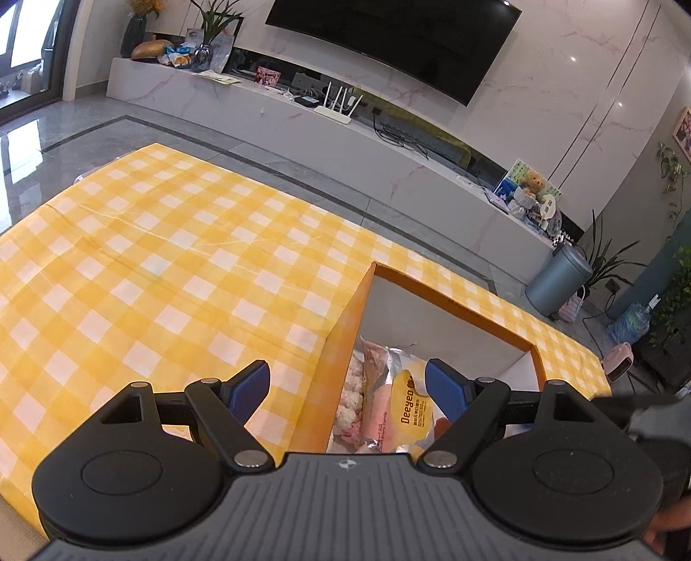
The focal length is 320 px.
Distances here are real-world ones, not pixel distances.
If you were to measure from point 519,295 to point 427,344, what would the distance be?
1.507m

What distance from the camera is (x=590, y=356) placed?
23.82 inches

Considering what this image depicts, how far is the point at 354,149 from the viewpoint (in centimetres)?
147.2

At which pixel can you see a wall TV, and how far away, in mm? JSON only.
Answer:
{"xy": [388, 38], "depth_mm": 1208}

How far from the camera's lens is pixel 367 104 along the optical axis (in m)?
1.525

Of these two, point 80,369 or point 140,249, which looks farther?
point 140,249

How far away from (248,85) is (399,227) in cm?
110.2

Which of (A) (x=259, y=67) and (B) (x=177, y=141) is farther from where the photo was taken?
(A) (x=259, y=67)

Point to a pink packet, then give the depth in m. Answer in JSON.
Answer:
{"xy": [375, 379], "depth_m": 0.259}

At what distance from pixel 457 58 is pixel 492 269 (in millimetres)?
1128

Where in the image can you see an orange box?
[346, 329]

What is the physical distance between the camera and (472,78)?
1.246 meters

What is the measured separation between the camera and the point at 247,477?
55mm

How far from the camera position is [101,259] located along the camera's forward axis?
288mm

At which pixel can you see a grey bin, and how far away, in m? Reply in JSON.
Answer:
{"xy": [557, 280], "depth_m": 1.453}

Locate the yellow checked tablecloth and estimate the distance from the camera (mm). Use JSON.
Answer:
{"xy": [172, 258], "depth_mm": 335}

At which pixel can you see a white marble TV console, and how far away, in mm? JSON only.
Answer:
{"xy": [302, 117], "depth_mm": 1414}

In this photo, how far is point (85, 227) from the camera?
30.4cm

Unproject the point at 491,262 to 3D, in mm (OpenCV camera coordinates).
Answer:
(805, -152, 1678)

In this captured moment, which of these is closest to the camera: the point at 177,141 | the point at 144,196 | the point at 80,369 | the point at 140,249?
the point at 80,369

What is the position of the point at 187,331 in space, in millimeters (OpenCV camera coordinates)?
(-152, 39, 281)

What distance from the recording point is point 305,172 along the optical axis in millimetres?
1520

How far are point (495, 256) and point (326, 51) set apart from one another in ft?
4.757
